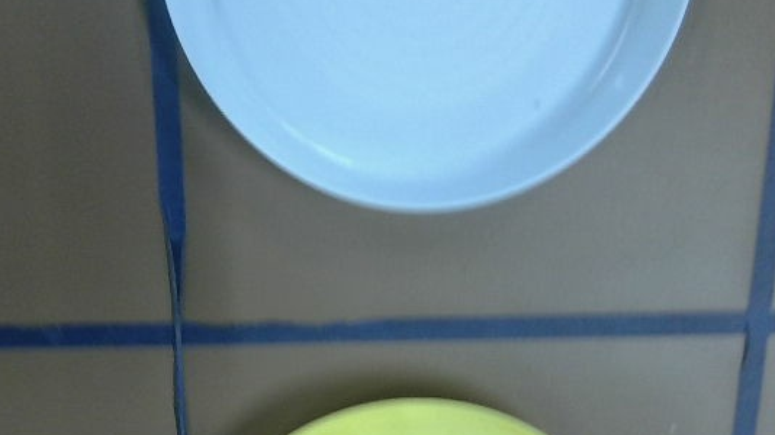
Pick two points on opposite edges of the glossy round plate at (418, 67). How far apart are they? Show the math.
Real span ≈ 16.9 cm
Edge pixels: (193, 66), (658, 66)
Span in the image = 658 - 193 = 465 px
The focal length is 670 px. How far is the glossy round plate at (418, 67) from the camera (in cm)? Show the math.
Distance = focal length * real span / span in the image = 670 * 16.9 / 465 = 24.4 cm
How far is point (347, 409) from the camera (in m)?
0.280
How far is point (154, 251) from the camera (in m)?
0.268
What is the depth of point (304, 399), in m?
0.282
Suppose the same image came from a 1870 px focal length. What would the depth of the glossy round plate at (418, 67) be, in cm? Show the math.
Distance = focal length * real span / span in the image = 1870 * 16.9 / 465 = 68.0 cm
